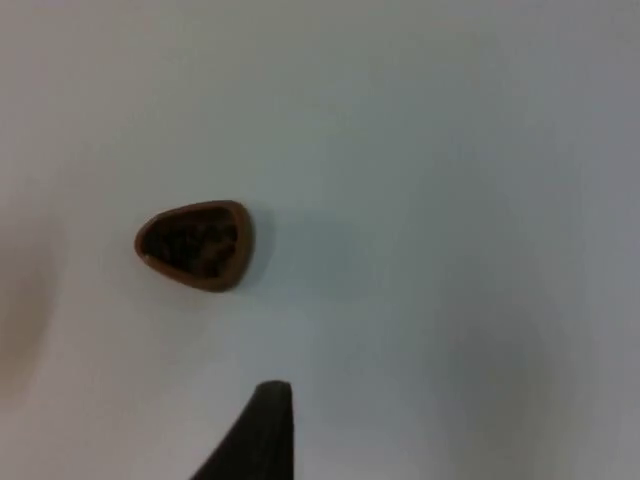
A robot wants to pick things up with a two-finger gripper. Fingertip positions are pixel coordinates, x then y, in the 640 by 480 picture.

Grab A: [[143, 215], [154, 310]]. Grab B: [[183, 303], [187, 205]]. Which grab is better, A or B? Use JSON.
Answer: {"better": "B", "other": "slips"}

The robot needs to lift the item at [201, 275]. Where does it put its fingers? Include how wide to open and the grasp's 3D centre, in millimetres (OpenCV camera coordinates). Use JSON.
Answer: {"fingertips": [[202, 302], [248, 205]], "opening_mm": 90, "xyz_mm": [-76, -4, 495]}

